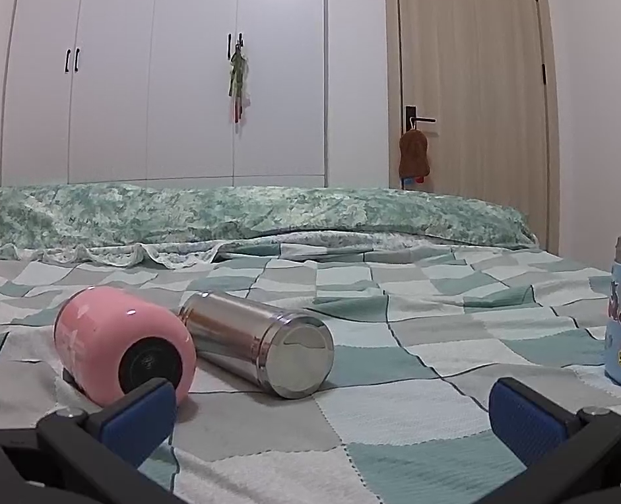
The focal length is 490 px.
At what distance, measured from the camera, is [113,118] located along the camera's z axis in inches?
90.00

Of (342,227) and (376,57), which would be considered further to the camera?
(376,57)

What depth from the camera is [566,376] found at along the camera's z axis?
342mm

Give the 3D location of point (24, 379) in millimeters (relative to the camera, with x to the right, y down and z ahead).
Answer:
(-221, 96, 325)

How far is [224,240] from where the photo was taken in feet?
3.617

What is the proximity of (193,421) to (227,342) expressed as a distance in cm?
8.7

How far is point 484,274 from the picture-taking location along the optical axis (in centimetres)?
84.4

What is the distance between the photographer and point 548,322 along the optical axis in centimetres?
50.4

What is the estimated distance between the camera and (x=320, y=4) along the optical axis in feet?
7.446

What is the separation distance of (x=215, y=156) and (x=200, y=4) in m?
0.801

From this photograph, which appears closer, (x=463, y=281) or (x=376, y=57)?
(x=463, y=281)

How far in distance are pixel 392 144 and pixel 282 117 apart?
0.548 m

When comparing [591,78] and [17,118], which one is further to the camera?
[17,118]

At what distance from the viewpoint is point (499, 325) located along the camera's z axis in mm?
516

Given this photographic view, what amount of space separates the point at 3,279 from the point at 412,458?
2.924ft

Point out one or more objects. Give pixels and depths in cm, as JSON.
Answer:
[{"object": "steel cup", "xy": [261, 342], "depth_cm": 34.7}, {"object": "checked bedspread", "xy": [402, 349], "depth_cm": 46.3}, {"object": "rolled green quilt", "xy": [218, 214], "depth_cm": 118.1}, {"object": "pink cup", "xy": [123, 346], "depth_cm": 29.1}]

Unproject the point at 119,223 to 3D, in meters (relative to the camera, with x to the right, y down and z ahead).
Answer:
(-0.496, -0.073, 1.211)

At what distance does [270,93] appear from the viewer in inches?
90.74
